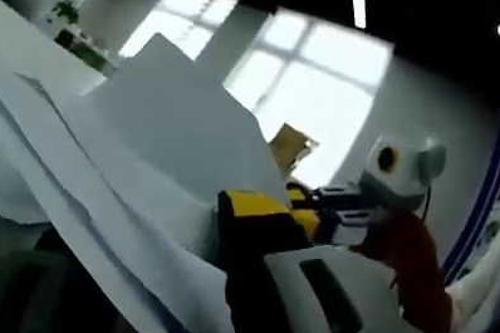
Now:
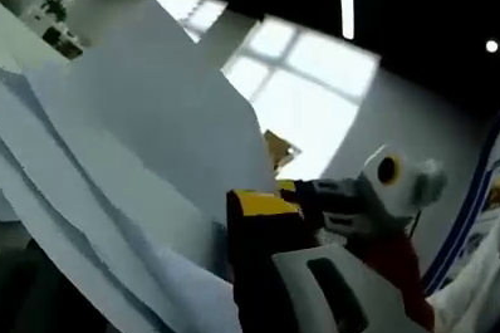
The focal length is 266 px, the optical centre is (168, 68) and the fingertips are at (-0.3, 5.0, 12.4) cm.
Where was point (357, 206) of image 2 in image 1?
[369, 199]
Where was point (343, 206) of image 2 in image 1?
[356, 203]
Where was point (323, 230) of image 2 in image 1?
[340, 225]
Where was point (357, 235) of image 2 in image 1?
[373, 224]
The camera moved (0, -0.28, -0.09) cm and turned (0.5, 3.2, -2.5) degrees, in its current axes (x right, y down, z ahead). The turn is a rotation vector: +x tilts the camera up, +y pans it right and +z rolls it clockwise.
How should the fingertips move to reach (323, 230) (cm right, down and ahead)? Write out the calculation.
In image 1: (340, 225)
Lens distortion: too large to triangulate
Depth by eye ~ 16.0 cm
Right of the camera ~ 12.8 cm
Down from the camera ~ 13.3 cm
From the fingertips = (right, down, depth) - fingertips = (12.8, 13.3, 16.0) - (-0.3, 5.0, 12.4) = (13.1, 8.3, 3.6) cm
Would the fingertips close on that exact spot? no
